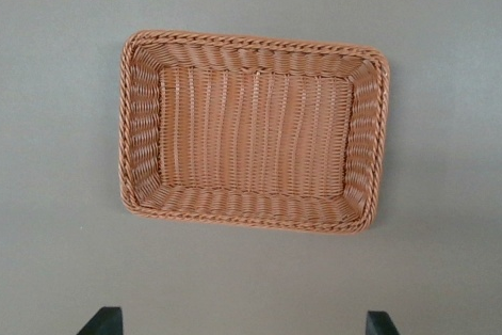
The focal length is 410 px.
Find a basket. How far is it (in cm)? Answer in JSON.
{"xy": [130, 130], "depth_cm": 54.9}
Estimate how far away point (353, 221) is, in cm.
56.0
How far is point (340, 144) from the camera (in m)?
0.598
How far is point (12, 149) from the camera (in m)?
0.612
